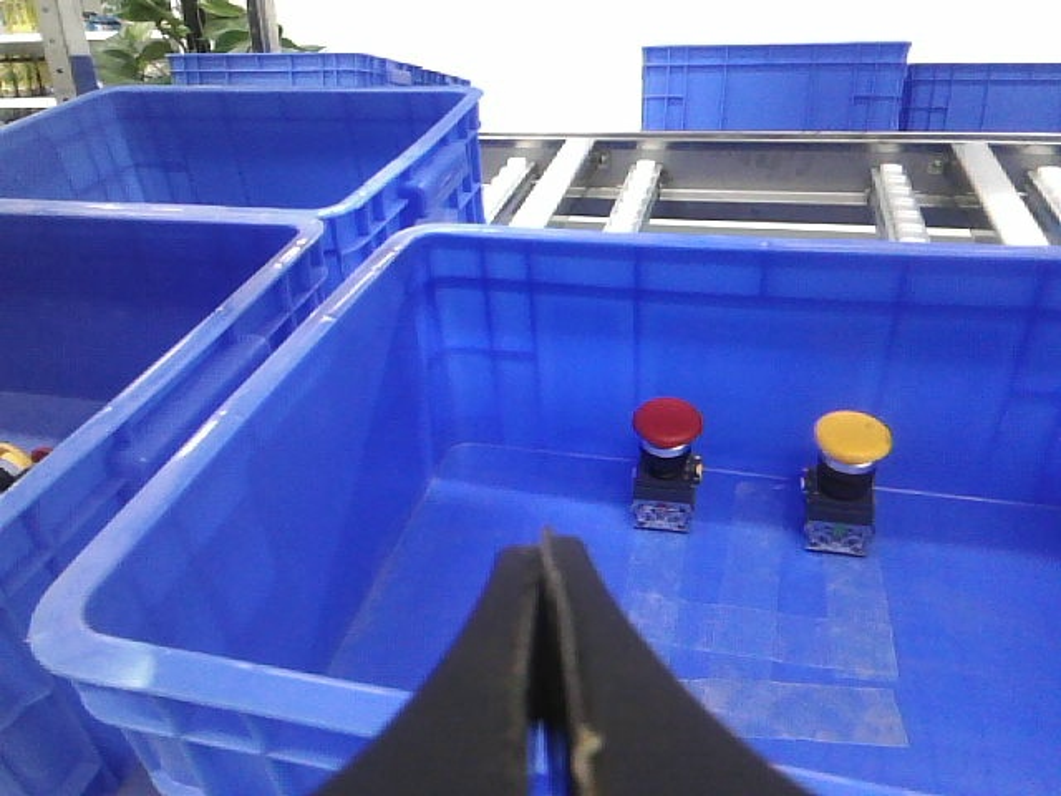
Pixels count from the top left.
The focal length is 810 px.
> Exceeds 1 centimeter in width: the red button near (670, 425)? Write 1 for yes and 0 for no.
1
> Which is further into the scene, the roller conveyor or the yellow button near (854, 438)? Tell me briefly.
That's the roller conveyor.
